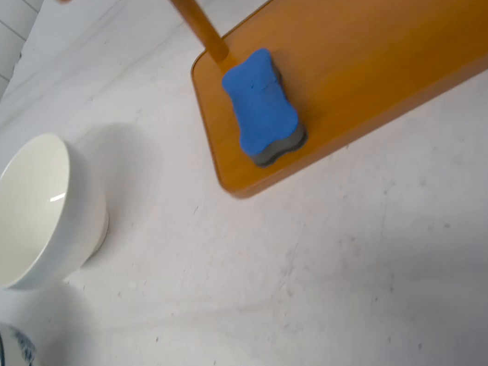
What distance separates the white bowl at 20,251 from the blue eraser at 273,133, in inches? Round it. -> Approx. 10 inches.
Quick one: is the blue eraser under 0.7 inches wide? -> No.
